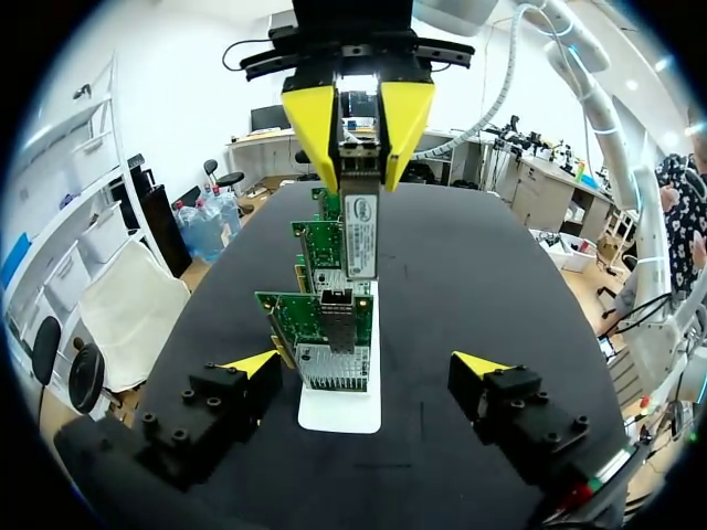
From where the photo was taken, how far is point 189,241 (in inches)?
58.11

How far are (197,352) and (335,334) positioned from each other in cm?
24.1

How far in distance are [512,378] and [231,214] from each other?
2.05 meters

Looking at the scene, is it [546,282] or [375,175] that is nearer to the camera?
[375,175]

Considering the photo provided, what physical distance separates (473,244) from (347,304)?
389 mm

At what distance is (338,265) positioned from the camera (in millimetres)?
201

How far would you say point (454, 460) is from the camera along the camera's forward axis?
5.97 inches

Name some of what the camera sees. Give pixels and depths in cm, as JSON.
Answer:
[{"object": "silver optical module", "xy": [359, 226], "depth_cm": 8.3}]

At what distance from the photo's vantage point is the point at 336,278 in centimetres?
20.1

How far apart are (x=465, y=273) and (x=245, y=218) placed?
2.31 meters

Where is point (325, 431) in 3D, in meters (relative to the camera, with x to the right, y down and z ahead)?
(-0.037, 0.154, 0.182)

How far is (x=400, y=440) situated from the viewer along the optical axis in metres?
0.17

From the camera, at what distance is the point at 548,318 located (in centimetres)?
27.6

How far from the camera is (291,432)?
0.18 metres

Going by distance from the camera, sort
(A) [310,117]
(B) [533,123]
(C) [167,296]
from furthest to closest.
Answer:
1. (B) [533,123]
2. (C) [167,296]
3. (A) [310,117]

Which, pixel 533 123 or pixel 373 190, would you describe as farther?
pixel 533 123

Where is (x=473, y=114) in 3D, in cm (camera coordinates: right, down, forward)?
(135.9, -194.6, 218.5)

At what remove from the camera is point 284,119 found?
95.99 inches
